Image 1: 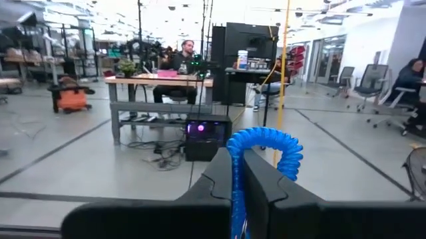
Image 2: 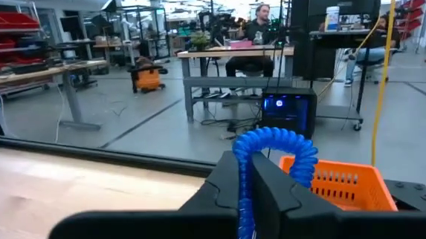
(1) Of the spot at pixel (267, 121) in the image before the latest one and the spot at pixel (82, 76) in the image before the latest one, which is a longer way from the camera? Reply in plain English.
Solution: From the camera's viewpoint, the farther of the spot at pixel (267, 121) in the image before the latest one and the spot at pixel (82, 76) in the image before the latest one is the spot at pixel (82, 76) in the image before the latest one.
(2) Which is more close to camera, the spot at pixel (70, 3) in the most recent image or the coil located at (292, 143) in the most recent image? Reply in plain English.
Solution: Of the spot at pixel (70, 3) in the most recent image and the coil located at (292, 143) in the most recent image, the lower depth value goes to the coil located at (292, 143) in the most recent image.
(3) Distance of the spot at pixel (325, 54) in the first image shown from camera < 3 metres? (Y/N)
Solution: N
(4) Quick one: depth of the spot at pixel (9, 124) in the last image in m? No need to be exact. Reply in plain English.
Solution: Looking through the camera, the spot at pixel (9, 124) in the last image is about 3.1 metres away.
